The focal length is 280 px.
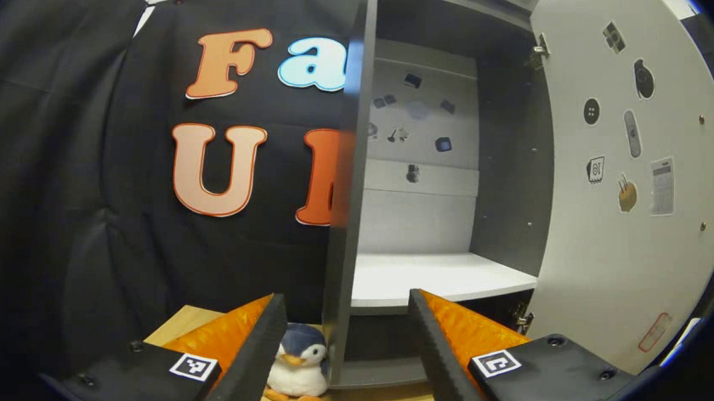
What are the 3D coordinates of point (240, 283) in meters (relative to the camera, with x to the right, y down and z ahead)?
(-0.346, 0.295, 0.741)

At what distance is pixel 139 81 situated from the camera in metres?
0.62

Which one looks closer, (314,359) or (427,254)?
(314,359)

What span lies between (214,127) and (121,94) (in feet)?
1.41

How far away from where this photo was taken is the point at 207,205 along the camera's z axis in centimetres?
70.3

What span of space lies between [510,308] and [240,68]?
100.6 centimetres

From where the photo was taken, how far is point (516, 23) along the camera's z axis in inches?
14.80

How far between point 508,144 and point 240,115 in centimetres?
71.9

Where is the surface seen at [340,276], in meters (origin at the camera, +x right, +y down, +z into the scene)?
(-0.021, 0.115, 0.346)

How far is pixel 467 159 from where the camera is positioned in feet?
2.14

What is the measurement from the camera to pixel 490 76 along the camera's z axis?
1.886 ft

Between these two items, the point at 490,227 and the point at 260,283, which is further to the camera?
the point at 260,283

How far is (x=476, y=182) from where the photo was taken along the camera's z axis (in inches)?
25.66

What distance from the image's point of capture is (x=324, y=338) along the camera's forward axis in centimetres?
43.3

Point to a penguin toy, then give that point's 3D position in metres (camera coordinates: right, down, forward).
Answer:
[299,376], at (-0.097, 0.375, 0.395)

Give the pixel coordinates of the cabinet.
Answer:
(344,204)

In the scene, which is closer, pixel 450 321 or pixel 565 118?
pixel 450 321

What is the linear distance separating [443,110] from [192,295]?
0.99 m

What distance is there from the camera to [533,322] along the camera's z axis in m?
0.36
